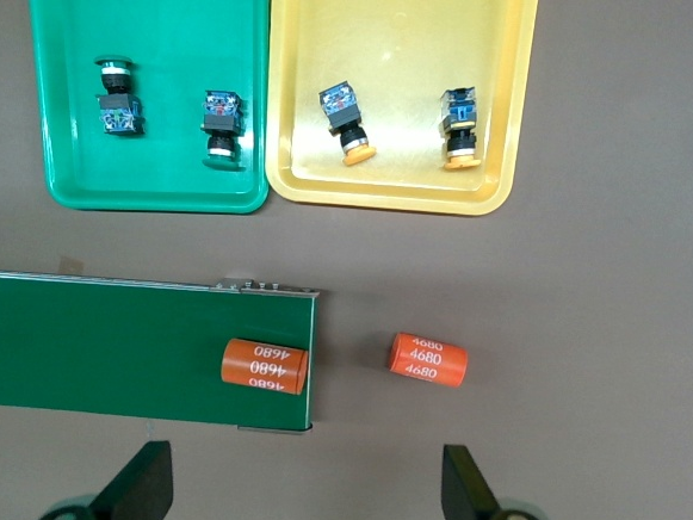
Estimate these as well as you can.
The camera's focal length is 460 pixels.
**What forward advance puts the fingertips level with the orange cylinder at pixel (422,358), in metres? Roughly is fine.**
0.35 metres ahead.

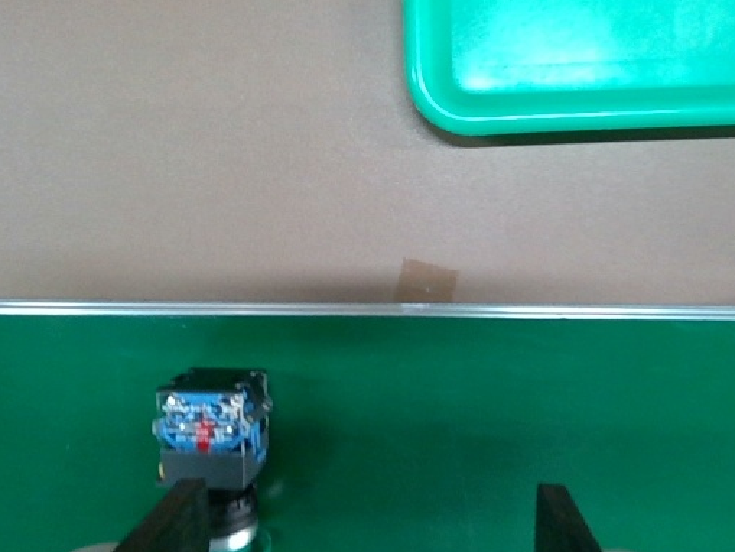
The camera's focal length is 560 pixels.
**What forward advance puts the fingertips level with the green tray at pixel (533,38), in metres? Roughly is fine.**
0.12 metres ahead.

